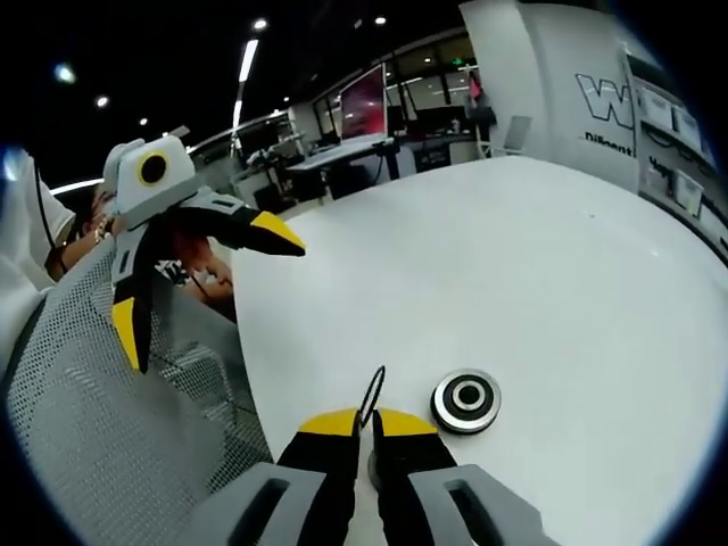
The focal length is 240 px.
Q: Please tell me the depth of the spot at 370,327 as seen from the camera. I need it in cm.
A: 21.2
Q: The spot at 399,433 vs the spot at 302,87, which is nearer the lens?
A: spot at 399,433
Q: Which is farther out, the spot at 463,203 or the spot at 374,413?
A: spot at 463,203
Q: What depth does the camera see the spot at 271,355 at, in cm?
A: 20.6
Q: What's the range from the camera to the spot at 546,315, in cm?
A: 17.4
